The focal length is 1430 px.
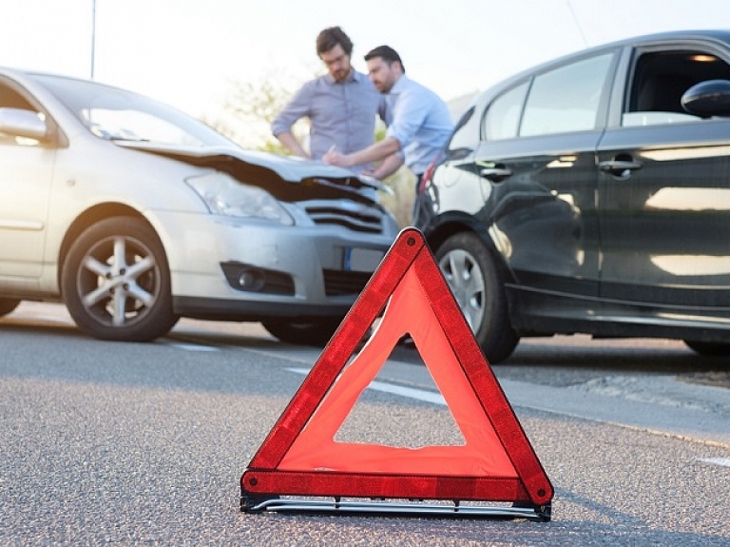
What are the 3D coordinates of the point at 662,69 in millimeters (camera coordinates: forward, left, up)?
(7027, -1458, 998)

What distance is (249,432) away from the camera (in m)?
4.95

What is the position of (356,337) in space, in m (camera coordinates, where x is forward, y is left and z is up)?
(3.58, 0.02, -0.16)

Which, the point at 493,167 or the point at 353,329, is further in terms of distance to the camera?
the point at 493,167

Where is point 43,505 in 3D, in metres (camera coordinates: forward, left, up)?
(3.56, 0.80, -0.58)

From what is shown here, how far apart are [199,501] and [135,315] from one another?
512 cm

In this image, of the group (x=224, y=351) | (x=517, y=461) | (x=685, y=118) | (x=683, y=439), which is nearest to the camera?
(x=517, y=461)

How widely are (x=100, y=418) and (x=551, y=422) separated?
5.51 feet

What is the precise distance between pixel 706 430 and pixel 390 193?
453cm

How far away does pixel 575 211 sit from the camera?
7.06m

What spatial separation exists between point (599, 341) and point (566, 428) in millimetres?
5539

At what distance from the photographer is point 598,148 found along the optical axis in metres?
6.95

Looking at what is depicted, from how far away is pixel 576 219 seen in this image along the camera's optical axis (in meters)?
7.07

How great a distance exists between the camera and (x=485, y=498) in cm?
351

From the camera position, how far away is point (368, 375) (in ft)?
12.0

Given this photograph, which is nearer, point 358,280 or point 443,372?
point 443,372

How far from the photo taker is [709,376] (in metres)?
7.25

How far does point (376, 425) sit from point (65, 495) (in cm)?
165

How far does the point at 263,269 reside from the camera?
27.7ft

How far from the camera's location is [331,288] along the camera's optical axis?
8.66 meters

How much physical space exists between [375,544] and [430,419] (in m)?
2.20

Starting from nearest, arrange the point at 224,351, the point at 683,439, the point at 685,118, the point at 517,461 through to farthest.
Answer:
the point at 517,461 → the point at 683,439 → the point at 685,118 → the point at 224,351

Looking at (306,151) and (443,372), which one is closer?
(443,372)
